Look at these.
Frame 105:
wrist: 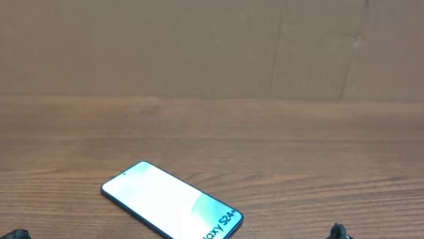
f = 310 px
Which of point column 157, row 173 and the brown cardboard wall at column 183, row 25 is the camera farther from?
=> brown cardboard wall at column 183, row 25
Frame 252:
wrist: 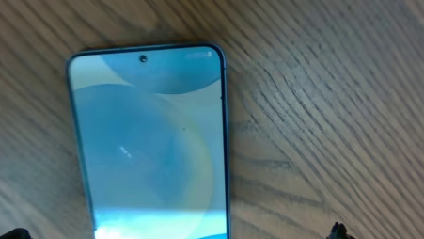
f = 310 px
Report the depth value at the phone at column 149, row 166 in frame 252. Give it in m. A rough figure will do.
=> 0.16
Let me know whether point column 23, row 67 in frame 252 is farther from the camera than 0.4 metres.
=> no
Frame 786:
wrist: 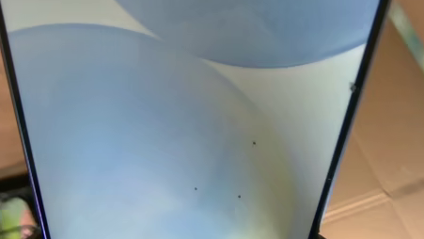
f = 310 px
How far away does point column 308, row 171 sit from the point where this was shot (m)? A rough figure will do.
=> 0.08
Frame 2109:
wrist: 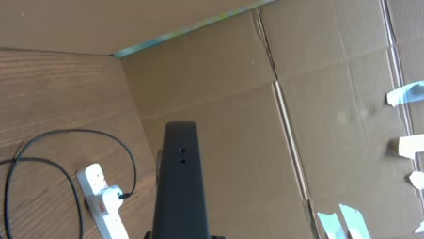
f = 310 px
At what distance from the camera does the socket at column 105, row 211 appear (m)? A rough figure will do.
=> 0.60
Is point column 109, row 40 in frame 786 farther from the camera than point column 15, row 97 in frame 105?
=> no
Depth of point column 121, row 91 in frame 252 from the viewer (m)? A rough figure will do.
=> 0.15
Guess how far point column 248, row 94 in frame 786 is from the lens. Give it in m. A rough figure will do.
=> 0.07
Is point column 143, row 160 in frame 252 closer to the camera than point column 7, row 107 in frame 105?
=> yes
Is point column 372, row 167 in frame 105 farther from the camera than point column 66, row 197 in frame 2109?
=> no
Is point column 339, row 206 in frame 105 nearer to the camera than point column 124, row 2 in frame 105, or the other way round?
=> point column 339, row 206 in frame 105
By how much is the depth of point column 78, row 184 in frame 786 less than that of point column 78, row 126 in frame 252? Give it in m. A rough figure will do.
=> 0.08
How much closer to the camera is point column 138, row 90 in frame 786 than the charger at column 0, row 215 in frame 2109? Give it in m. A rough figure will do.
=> 0.35
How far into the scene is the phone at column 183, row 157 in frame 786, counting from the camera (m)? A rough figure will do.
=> 0.07
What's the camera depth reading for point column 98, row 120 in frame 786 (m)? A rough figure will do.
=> 0.07
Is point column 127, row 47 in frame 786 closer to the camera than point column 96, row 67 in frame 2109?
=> yes
